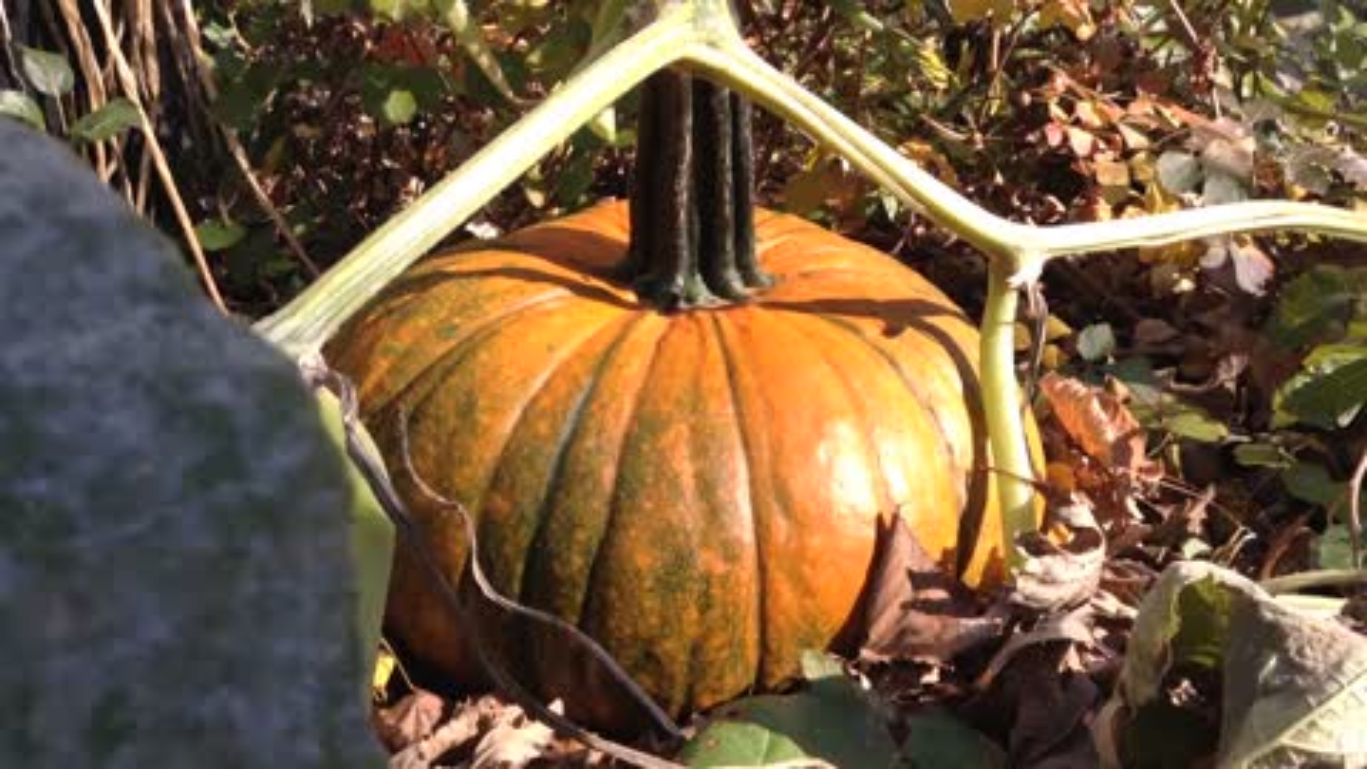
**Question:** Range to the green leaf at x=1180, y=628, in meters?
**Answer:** Around 1.24 meters.

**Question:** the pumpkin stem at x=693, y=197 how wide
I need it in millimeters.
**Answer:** Around 57 millimeters.

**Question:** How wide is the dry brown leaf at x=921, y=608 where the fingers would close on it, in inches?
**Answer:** Around 2 inches.

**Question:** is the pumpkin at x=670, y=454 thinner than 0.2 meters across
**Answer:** No.

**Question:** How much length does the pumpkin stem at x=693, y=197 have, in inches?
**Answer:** Around 4 inches.

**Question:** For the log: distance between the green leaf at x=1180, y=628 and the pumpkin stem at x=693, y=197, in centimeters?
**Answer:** Around 35 centimeters.

